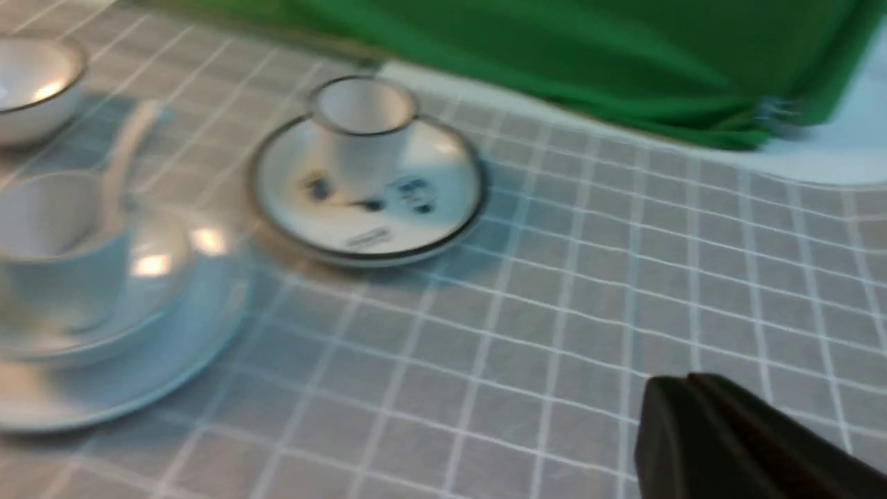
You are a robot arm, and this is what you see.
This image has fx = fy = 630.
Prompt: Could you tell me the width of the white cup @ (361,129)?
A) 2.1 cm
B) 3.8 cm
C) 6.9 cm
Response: C) 6.9 cm

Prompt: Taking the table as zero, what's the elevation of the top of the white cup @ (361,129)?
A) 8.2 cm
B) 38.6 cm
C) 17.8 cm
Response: A) 8.2 cm

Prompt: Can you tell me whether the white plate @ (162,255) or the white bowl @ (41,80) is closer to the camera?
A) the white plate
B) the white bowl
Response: A) the white plate

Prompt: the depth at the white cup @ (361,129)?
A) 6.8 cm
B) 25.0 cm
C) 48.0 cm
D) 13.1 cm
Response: C) 48.0 cm

